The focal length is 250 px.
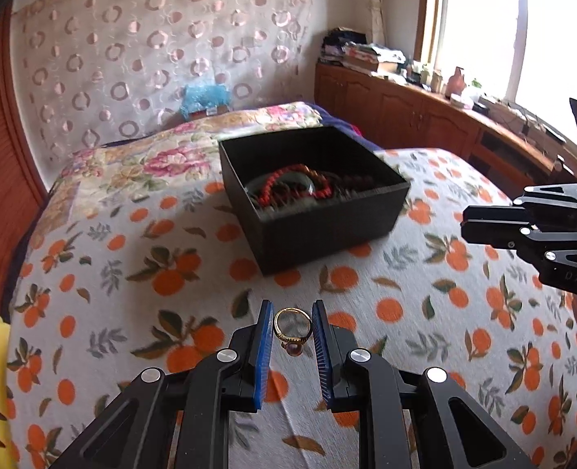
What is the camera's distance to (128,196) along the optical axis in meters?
0.732

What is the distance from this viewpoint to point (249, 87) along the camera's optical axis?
1748 mm

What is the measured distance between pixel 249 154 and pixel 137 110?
6.035 ft

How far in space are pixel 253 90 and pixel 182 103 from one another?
570 mm

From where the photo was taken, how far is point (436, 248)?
210mm

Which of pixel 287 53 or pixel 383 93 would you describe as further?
pixel 287 53

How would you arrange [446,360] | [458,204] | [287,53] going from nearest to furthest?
[446,360]
[458,204]
[287,53]

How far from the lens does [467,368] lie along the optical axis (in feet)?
0.417

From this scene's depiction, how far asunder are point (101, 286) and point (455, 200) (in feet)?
1.307

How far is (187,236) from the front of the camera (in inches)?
8.25

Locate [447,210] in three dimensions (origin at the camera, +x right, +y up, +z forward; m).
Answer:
(0.187, 0.031, 0.254)

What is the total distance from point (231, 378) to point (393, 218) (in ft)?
0.593

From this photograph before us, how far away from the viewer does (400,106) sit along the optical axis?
1303 mm

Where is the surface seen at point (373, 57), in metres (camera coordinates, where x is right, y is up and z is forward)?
(0.558, 1.186, 1.301)

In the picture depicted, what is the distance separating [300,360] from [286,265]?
70 millimetres

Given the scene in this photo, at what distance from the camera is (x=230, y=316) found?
159mm

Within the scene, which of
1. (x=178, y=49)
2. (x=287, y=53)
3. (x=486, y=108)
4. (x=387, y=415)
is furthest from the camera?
(x=287, y=53)

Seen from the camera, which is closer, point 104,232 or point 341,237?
point 341,237

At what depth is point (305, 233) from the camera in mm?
166

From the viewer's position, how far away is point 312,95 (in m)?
2.020

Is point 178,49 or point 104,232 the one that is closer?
point 104,232

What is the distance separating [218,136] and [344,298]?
3.532ft

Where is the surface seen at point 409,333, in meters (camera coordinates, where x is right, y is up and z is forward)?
(0.085, -0.069, 0.152)
